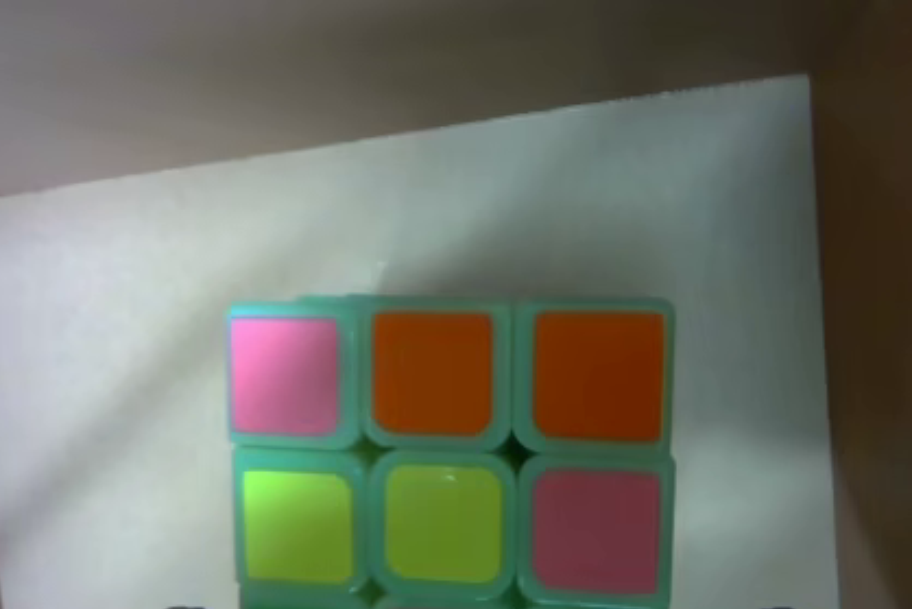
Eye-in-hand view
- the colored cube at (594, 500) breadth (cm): 1.8
